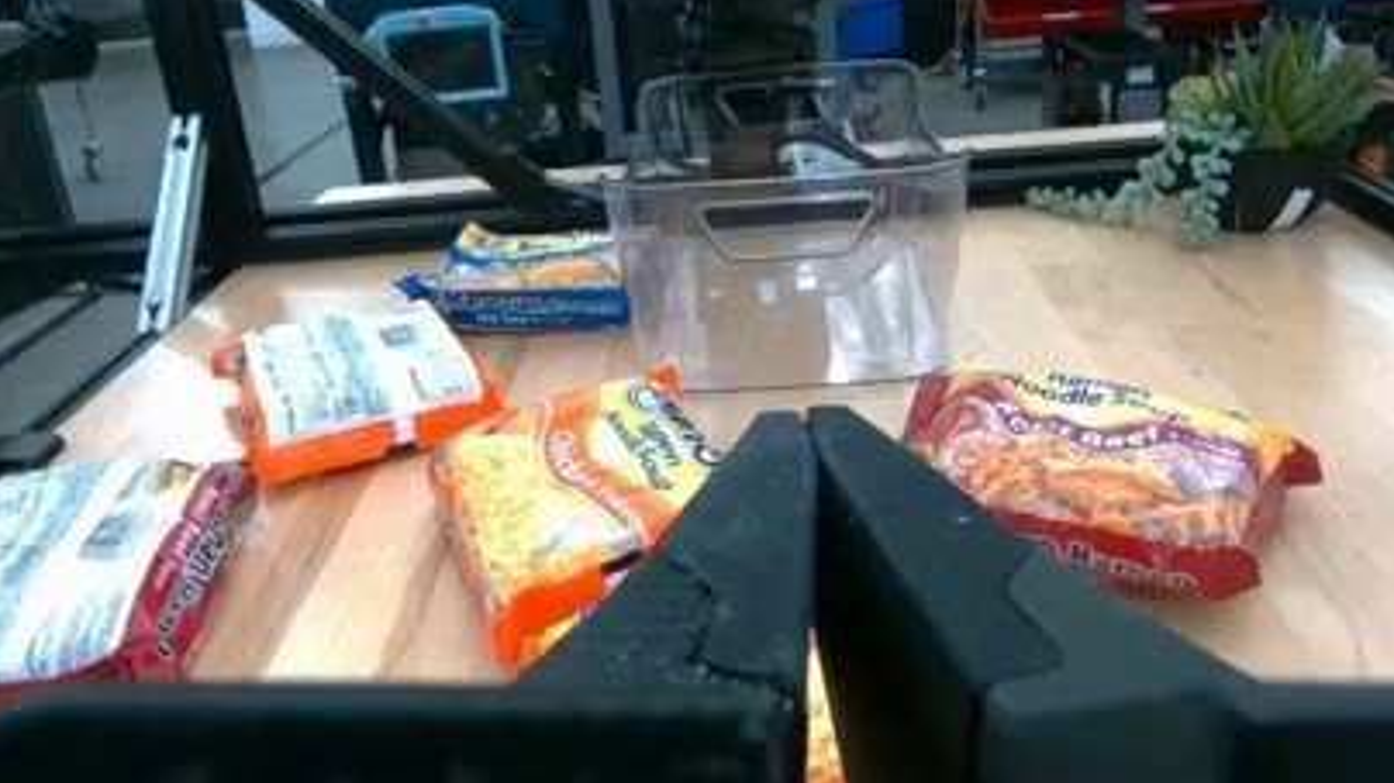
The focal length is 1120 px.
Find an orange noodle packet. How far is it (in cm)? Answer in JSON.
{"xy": [564, 481], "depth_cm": 39.7}
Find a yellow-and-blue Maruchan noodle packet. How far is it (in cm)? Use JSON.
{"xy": [526, 284], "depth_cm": 61.4}
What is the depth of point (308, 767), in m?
0.036
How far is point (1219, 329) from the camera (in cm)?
53.7
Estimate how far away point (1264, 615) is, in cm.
34.8
